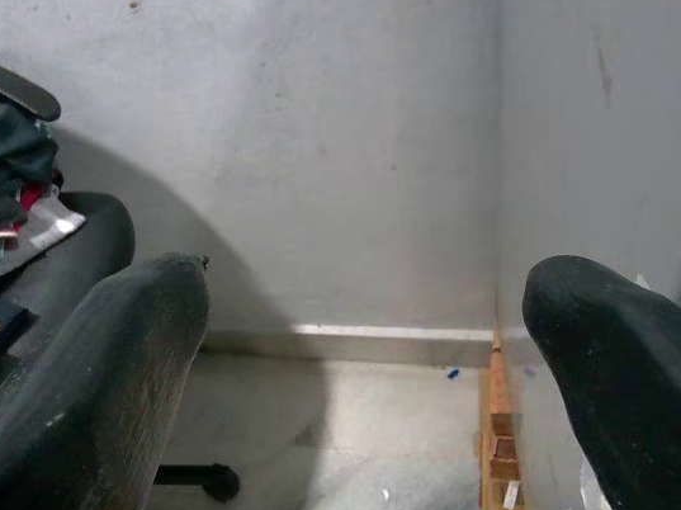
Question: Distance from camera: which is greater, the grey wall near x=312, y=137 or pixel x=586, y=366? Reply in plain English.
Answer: Out of the grey wall near x=312, y=137 and pixel x=586, y=366, the one further from the camera is the grey wall near x=312, y=137.

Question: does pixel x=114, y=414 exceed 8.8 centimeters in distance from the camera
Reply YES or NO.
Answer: NO

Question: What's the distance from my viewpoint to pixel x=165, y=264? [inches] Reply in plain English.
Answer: Pixel x=165, y=264 appears at a camera distance of 3.4 inches.

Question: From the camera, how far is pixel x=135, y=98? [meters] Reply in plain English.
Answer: Pixel x=135, y=98 is at a depth of 0.687 meters.

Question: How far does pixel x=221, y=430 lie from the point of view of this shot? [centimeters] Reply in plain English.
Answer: The range from the camera to pixel x=221, y=430 is 93.8 centimeters.

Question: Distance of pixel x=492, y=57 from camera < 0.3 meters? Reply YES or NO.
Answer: NO

